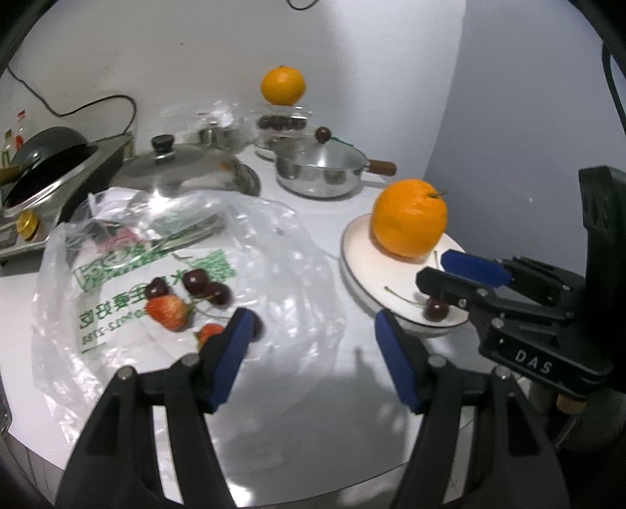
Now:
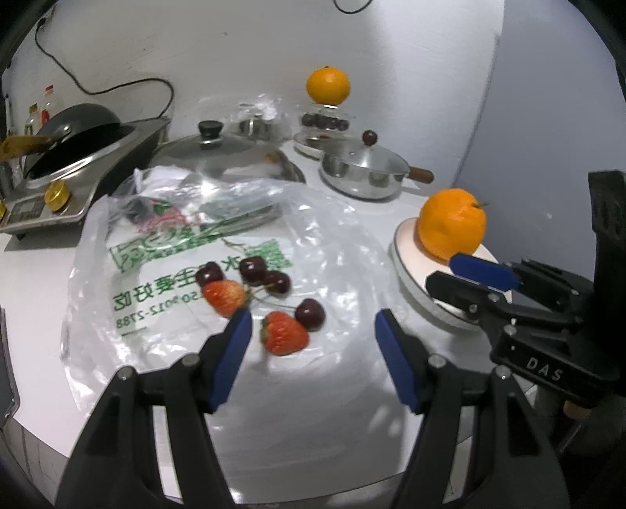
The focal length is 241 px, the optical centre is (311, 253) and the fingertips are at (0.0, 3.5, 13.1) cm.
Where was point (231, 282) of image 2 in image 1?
[172, 296]
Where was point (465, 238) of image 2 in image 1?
[422, 231]
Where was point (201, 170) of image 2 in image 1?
[157, 185]
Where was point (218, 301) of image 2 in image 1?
[160, 316]
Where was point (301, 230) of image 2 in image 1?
[241, 239]
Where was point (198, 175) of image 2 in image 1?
[147, 193]
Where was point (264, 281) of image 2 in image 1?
[205, 293]
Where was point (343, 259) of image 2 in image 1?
[279, 266]
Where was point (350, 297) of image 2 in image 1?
[287, 305]
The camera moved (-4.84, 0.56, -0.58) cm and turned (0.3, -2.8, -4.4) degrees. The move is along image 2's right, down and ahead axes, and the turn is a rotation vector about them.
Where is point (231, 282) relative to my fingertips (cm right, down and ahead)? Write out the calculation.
Match in image 1: (172, 296)
Lens distortion: too large to triangulate
Depth ~ 19.4 cm
Right of the camera ~ -6.7 cm
Down from the camera ~ 2.4 cm
Offset = (right, down, depth) - fingertips = (-6.7, 2.4, 19.4) - (0.0, 3.5, 13.1) = (-6.7, -1.1, 6.3) cm
Between the fingers? no
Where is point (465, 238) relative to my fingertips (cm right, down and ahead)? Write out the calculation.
Match in image 1: (422, 231)
Lens distortion: too large to triangulate
Depth ~ 23.8 cm
Right of the camera ~ 17.9 cm
Down from the camera ~ -1.8 cm
Offset = (right, down, depth) - fingertips = (17.9, -1.8, 23.8) - (0.0, 3.5, 13.1) = (17.9, -5.3, 10.7) cm
Between the fingers? no
